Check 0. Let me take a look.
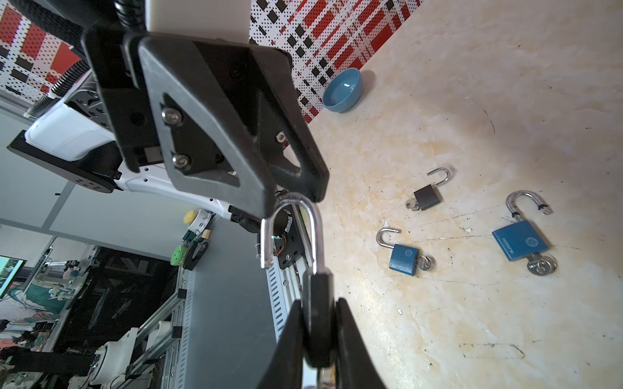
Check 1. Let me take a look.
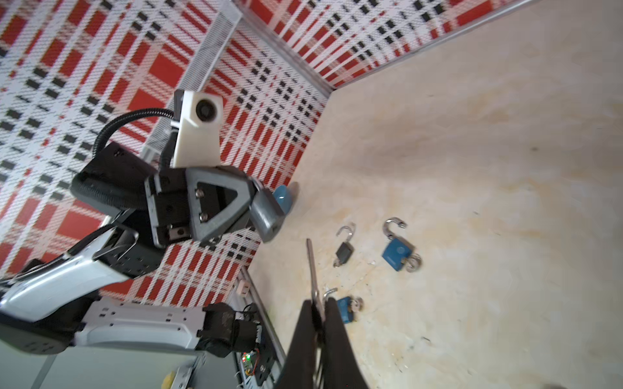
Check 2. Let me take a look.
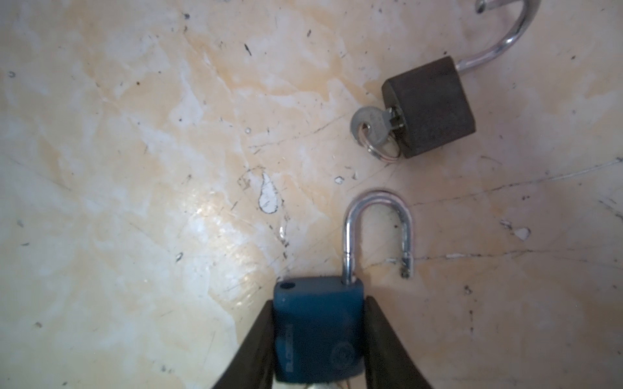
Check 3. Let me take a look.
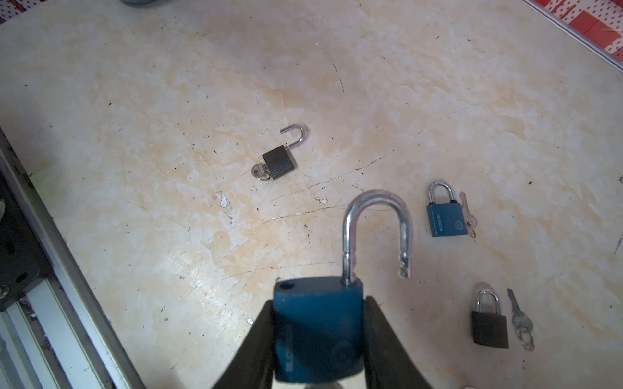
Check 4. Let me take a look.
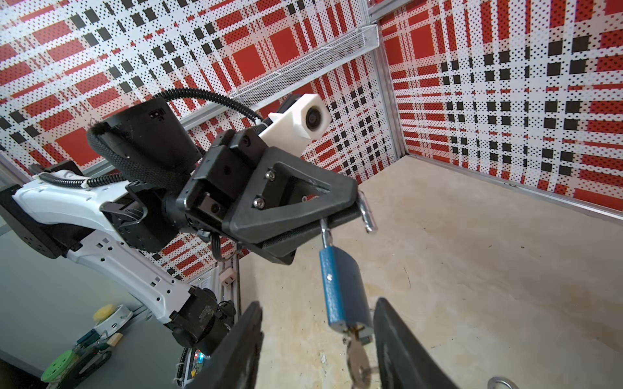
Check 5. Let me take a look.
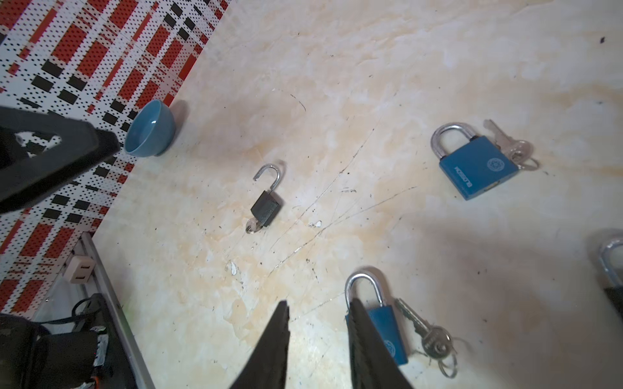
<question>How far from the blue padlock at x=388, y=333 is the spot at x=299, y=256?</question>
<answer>The distance from the spot at x=299, y=256 to the blue padlock at x=388, y=333 is 10.0 cm.</answer>
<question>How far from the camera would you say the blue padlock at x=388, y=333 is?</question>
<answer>The estimated depth of the blue padlock at x=388, y=333 from the camera is 15.5 cm.</answer>
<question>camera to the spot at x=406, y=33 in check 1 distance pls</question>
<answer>Relative to the camera, the spot at x=406, y=33 in check 1 sits at a depth of 56.3 cm.</answer>
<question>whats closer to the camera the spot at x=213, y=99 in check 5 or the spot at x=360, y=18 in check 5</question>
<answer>Comparing the spot at x=213, y=99 in check 5 with the spot at x=360, y=18 in check 5, the nearer to the camera is the spot at x=360, y=18 in check 5.</answer>
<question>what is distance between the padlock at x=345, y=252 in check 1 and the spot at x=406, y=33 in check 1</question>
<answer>The vector from the padlock at x=345, y=252 in check 1 to the spot at x=406, y=33 in check 1 has a length of 54.1 cm.</answer>
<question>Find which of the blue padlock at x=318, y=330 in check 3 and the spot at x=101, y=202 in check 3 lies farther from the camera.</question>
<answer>Of the blue padlock at x=318, y=330 in check 3 and the spot at x=101, y=202 in check 3, the one farther from the camera is the spot at x=101, y=202 in check 3.</answer>
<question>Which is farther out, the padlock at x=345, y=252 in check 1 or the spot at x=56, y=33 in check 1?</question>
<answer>Of the two, the padlock at x=345, y=252 in check 1 and the spot at x=56, y=33 in check 1, the farther is the spot at x=56, y=33 in check 1.</answer>
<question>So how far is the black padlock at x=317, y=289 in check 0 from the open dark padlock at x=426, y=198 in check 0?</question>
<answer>The Euclidean distance from the black padlock at x=317, y=289 in check 0 to the open dark padlock at x=426, y=198 in check 0 measures 31.5 cm.</answer>
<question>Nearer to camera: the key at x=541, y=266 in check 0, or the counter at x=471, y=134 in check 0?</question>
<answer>Of the key at x=541, y=266 in check 0 and the counter at x=471, y=134 in check 0, the camera is closer to the key.</answer>
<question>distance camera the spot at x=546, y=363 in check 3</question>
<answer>The distance from the camera to the spot at x=546, y=363 in check 3 is 22.2 cm.</answer>
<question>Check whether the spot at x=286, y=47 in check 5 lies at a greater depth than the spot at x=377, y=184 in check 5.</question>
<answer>Yes.</answer>
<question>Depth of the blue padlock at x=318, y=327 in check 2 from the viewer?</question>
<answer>In camera coordinates, the blue padlock at x=318, y=327 in check 2 has a depth of 8.4 cm.</answer>
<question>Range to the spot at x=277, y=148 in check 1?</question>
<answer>The spot at x=277, y=148 in check 1 sits 84.8 cm from the camera.</answer>
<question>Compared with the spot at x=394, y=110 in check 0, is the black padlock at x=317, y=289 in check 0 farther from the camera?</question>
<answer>No.</answer>
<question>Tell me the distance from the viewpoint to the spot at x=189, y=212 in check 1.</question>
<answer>From where the picture was taken, the spot at x=189, y=212 in check 1 is about 21.2 cm away.</answer>
